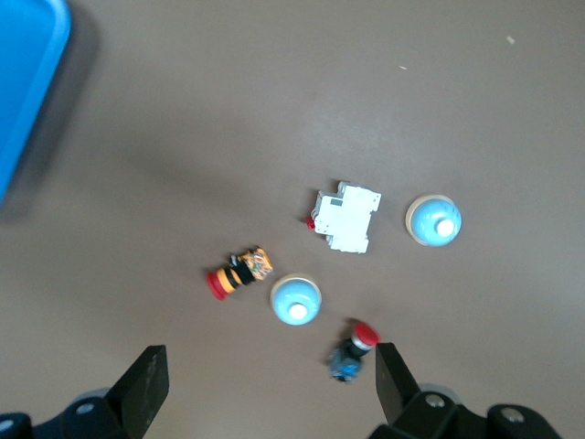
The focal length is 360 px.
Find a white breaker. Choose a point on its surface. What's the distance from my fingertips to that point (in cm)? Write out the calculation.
Where the fingertips would meet: at (271, 349), depth ≈ 16.4 cm
White breaker: at (342, 214), depth ≈ 40.7 cm
Forward = object depth - fingertip depth = 40.7 - 16.4 = 24.3 cm
Right of the fingertips ≈ 6.5 cm
Down from the fingertips ≈ -6.7 cm
Distance = √(forward² + right² + down²) = √(24.3² + 6.5² + (-6.7)²) = 26.0 cm
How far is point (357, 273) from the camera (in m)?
0.465
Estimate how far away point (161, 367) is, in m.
0.143
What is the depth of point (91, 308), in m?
0.452
